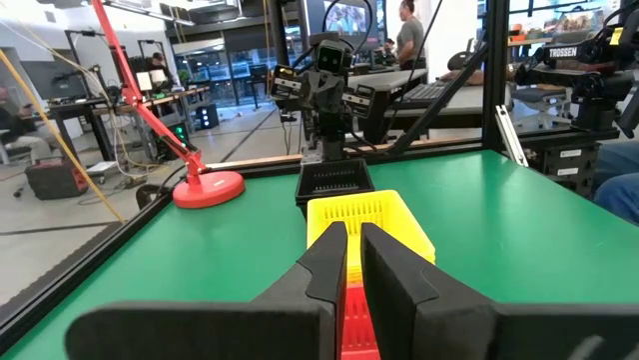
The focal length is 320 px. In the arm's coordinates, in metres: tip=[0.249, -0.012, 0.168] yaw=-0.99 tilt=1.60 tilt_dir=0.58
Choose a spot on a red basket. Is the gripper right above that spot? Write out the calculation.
Red basket: pixel (357, 341)
Going straight down, the gripper lands: below the picture
Gap right in the picture: about -0.002 m
Gap up in the picture: about 0.116 m
Picture right, in the arm's axes = (cos(yaw), sin(yaw)) = (cos(-0.99), sin(-0.99)) = (0.549, -0.836)
Picture up, in the arm's axes = (-sin(yaw), cos(yaw)) = (0.836, 0.549)
Move = gap right * picture right + gap up * picture up = -0.002 * (0.549, -0.836) + 0.116 * (0.836, 0.549) = (0.096, 0.065) m
New position = tip + move = (0.249, -0.012) + (0.096, 0.065) = (0.345, 0.053) m
Distance to move = sqrt(0.096^2 + 0.065^2) = 0.116 m
Lined up (within 0.02 m)? 0.116 >= 0.02, so no
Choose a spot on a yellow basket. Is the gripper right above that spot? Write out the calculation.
Yellow basket: pixel (377, 206)
Going straight down, the gripper lands: below the picture
Gap right in the picture: about 0.047 m
Gap up in the picture: about 0.294 m
Picture right, in the arm's axes = (cos(yaw), sin(yaw)) = (cos(-0.99), sin(-0.99)) = (0.549, -0.836)
Picture up, in the arm's axes = (-sin(yaw), cos(yaw)) = (0.836, 0.549)
Move = gap right * picture right + gap up * picture up = 0.047 * (0.549, -0.836) + 0.294 * (0.836, 0.549) = (0.272, 0.122) m
New position = tip + move = (0.249, -0.012) + (0.272, 0.122) = (0.521, 0.110) m
Distance to move = sqrt(0.272^2 + 0.122^2) = 0.298 m
Lined up (within 0.02 m)? 0.298 >= 0.02, so no
